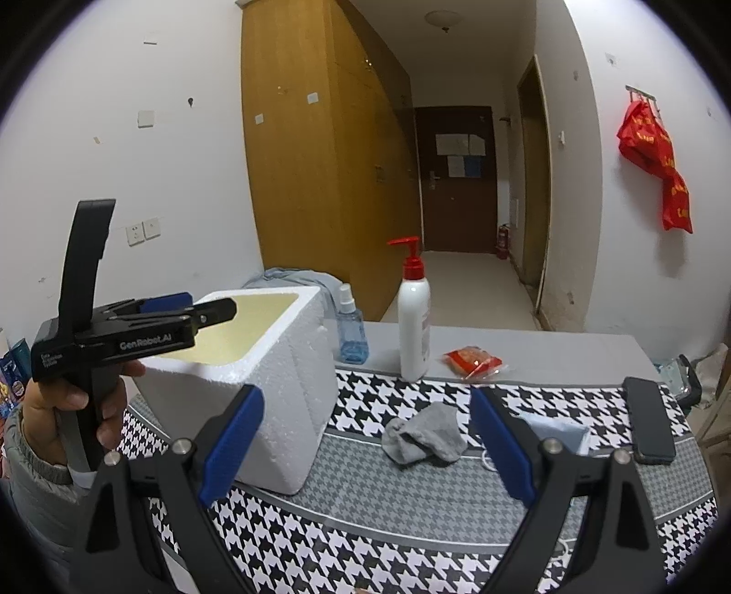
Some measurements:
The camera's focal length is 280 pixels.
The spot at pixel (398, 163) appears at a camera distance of 7.8 feet.
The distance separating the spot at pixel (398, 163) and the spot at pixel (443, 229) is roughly 4.9 feet.
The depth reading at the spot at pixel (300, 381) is 0.8 feet.
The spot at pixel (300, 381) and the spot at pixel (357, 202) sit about 4.9 feet from each other.
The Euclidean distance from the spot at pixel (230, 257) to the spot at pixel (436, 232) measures 9.7 feet.
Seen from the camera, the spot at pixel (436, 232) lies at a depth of 12.0 feet.
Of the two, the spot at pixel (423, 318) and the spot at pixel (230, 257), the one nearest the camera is the spot at pixel (423, 318).
